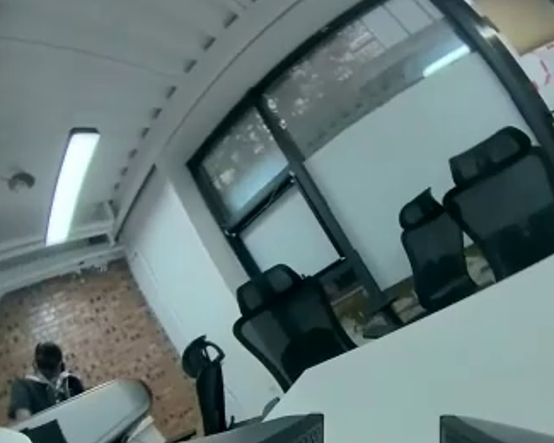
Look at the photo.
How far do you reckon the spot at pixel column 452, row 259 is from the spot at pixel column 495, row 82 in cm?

126.9cm.

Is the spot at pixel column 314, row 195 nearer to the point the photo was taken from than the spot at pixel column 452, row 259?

Nope.

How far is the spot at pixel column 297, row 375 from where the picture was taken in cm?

105.9cm.

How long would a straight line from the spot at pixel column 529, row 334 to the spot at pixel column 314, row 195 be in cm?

181.0cm.

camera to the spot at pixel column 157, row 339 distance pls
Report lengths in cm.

267.6cm.

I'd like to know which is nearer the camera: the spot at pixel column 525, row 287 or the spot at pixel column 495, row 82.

The spot at pixel column 525, row 287.

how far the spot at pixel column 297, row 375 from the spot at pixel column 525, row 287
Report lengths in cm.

105.8cm.

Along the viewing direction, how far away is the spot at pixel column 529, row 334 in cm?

18.3cm.

